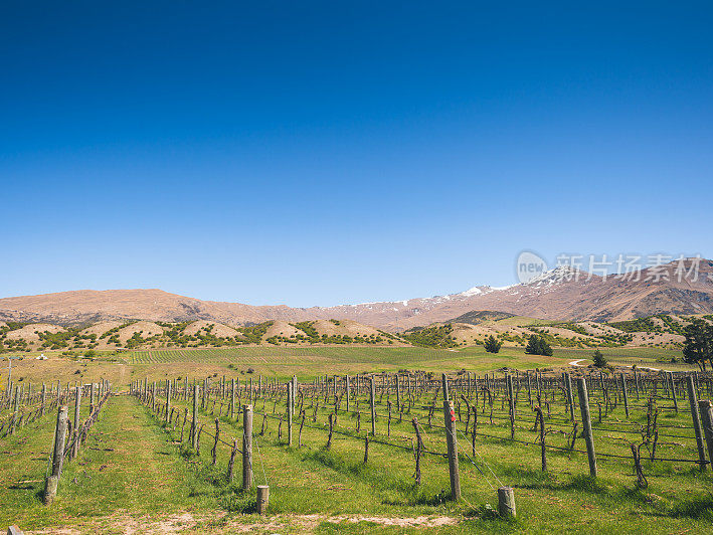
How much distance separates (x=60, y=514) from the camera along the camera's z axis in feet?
37.6

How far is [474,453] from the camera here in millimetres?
17099

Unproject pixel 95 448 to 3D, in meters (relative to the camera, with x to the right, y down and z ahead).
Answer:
(-13.38, 9.27, 20.53)

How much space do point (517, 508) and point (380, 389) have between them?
47.8 m

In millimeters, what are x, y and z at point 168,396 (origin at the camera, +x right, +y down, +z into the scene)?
(-15142, 10449, 32555)

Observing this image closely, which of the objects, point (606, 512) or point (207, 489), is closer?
point (606, 512)

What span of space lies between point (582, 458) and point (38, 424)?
3594 cm

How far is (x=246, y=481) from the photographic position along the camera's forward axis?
43.8 ft

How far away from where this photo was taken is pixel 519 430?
25494 millimetres

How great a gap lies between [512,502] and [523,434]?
15.4 m

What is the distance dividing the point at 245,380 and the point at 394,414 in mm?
42207

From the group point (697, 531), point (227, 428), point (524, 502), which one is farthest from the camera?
point (227, 428)

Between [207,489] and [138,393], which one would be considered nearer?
[207,489]

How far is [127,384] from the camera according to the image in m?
69.1

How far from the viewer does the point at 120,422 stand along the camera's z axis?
30.4 m

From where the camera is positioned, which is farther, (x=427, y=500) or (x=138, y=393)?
(x=138, y=393)

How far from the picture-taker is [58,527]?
1046 centimetres

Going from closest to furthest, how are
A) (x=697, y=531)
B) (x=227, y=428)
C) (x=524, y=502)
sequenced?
(x=697, y=531) < (x=524, y=502) < (x=227, y=428)

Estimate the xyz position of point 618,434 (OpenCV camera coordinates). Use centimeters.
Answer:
(1488, 958, 2426)

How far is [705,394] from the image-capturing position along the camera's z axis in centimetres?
4620

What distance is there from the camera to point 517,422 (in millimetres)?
28974

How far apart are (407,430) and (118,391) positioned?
183 ft

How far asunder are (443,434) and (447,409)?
1380 centimetres
